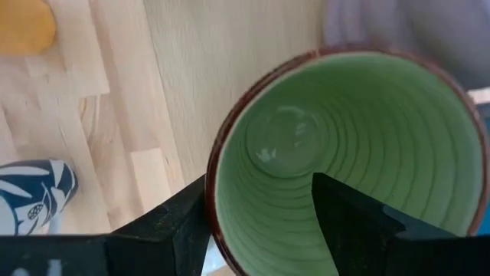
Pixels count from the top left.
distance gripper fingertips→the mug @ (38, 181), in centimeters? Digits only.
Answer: 27.5
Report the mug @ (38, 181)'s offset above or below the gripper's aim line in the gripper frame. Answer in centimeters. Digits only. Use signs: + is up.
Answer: -7.7
